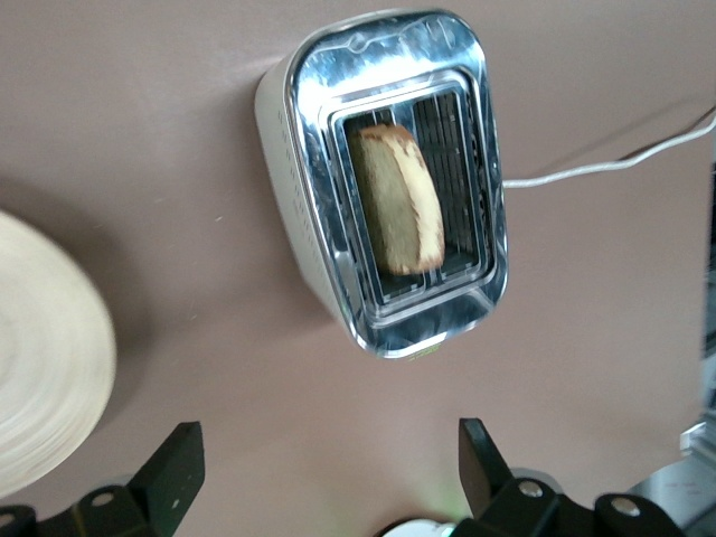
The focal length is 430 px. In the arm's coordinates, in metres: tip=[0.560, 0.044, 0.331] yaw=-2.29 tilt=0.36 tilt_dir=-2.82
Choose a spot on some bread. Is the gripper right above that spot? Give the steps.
Bread: at (398, 198)
Going straight down, the gripper lands at: (252, 243)
Offset right in the image: about 0.080 m
Offset up in the image: about 0.068 m
Image right, in the arm's axes = (cos(yaw), sin(yaw)) = (cos(-2.29), sin(-2.29)) = (-0.659, -0.752)
Image up, in the arm's axes = (-sin(yaw), cos(yaw)) = (0.752, -0.659)
Move = offset right * image right + offset up * image up = 0.080 * (-0.659, -0.752) + 0.068 * (0.752, -0.659) = (-0.002, -0.105) m
Target = tip + move = (0.560, 0.044) + (-0.002, -0.105) = (0.558, -0.061) m
Length of the move = sqrt((-0.002)^2 + (-0.105)^2) = 0.105 m
Lined up (within 0.02 m)? 0.105 >= 0.02, so no
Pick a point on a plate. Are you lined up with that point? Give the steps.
Plate: at (58, 352)
Going straight down, the gripper lands at: (252, 243)
Offset right in the image: about -0.189 m
Offset up in the image: about -0.085 m
Image right, in the arm's axes = (cos(yaw), sin(yaw)) = (cos(-2.29), sin(-2.29)) = (-0.659, -0.752)
Image up, in the arm's axes = (-sin(yaw), cos(yaw)) = (0.752, -0.659)
Move = offset right * image right + offset up * image up = -0.189 * (-0.659, -0.752) + (-0.085) * (0.752, -0.659) = (0.061, 0.198) m
Target = tip + move = (0.560, 0.044) + (0.061, 0.198) = (0.621, 0.242) m
Length of the move = sqrt(0.061^2 + 0.198^2) = 0.207 m
Lined up (within 0.02 m)? 0.207 >= 0.02, so no
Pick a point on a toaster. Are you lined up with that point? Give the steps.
Toaster: at (406, 67)
Going straight down, the gripper lands at: (252, 243)
Offset right in the image: about 0.094 m
Offset up in the image: about 0.150 m
Image right, in the arm's axes = (cos(yaw), sin(yaw)) = (cos(-2.29), sin(-2.29)) = (-0.659, -0.752)
Image up, in the arm's axes = (-sin(yaw), cos(yaw)) = (0.752, -0.659)
Move = offset right * image right + offset up * image up = 0.094 * (-0.659, -0.752) + 0.150 * (0.752, -0.659) = (0.051, -0.170) m
Target = tip + move = (0.560, 0.044) + (0.051, -0.170) = (0.611, -0.126) m
Length of the move = sqrt(0.051^2 + (-0.170)^2) = 0.177 m
Lined up (within 0.02 m)? 0.177 >= 0.02, so no
